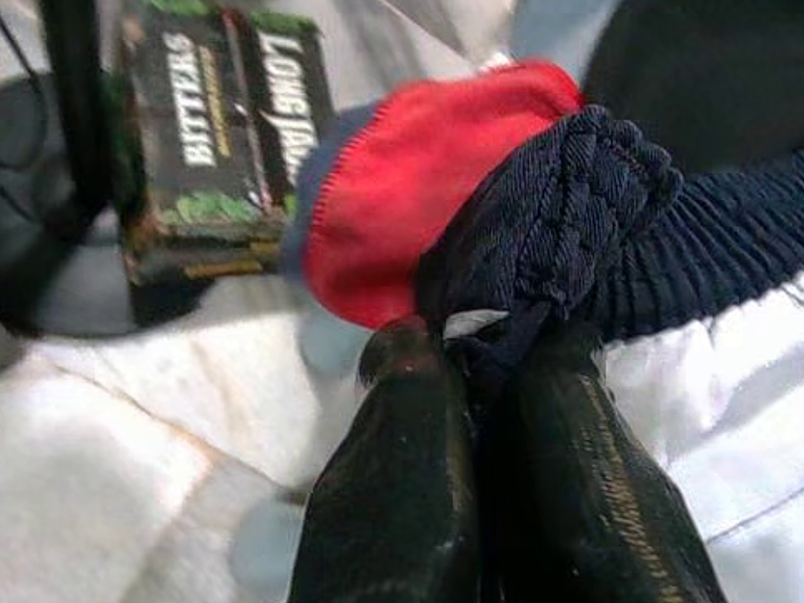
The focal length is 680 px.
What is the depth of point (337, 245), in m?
0.129
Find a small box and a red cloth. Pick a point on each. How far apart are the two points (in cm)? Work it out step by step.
Small box: at (225, 99), depth ~ 61.6 cm
Red cloth: at (410, 169), depth ~ 13.1 cm
Offset across the image ~ 24.3 cm
Depth offset = 61.6 - 13.1 = 48.5 cm
Total distance = sqrt(offset across the image**2 + depth offset**2) = sqrt(24.3**2 + 48.5**2) = 54.2 cm
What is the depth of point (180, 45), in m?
0.611
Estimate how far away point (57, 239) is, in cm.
65.1
